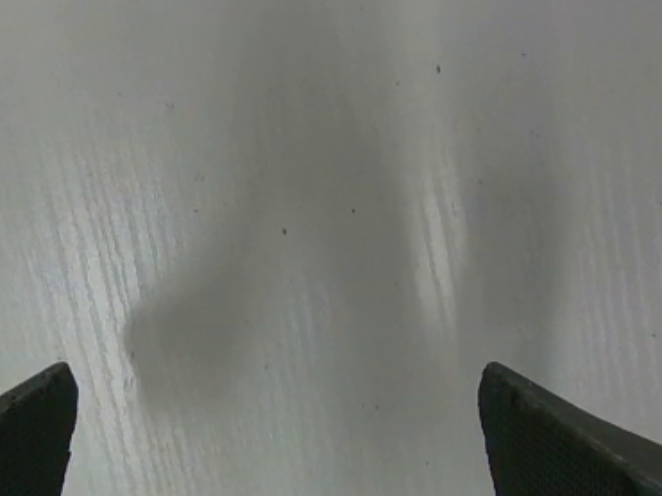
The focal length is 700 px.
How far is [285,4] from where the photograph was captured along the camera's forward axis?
0.152m

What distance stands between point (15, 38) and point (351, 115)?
0.078 m

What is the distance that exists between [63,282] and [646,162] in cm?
13.4

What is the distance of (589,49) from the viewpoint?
152 millimetres

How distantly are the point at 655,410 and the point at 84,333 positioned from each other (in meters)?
0.135

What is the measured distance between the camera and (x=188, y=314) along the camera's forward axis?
0.534 ft

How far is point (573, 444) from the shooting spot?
0.331ft

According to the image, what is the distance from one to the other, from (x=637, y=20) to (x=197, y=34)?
0.304ft

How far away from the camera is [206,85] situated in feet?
0.509

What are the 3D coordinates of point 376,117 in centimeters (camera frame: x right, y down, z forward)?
(1.0, -2.8, 15.5)

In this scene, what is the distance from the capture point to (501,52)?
15.3 centimetres

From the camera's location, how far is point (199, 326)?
6.42 inches

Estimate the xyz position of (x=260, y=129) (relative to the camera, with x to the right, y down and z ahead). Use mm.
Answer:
(-16, -26, 156)

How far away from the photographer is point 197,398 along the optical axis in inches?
6.52

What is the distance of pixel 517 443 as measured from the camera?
0.124 metres

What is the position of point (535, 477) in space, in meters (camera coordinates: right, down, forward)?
(0.033, 0.038, 0.115)

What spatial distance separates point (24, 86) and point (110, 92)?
0.020 m
